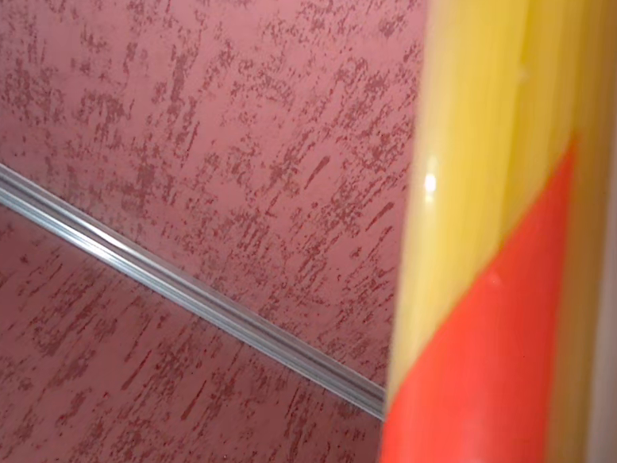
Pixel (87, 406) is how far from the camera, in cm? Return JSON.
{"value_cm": 79.7}

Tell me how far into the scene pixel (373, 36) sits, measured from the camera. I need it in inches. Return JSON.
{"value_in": 19.5}

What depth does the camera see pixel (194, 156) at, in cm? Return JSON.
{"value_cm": 70.6}

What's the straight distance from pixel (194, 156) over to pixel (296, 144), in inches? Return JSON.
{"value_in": 5.8}

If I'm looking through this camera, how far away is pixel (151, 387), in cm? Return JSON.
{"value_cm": 83.6}

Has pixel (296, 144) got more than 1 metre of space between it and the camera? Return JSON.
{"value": false}

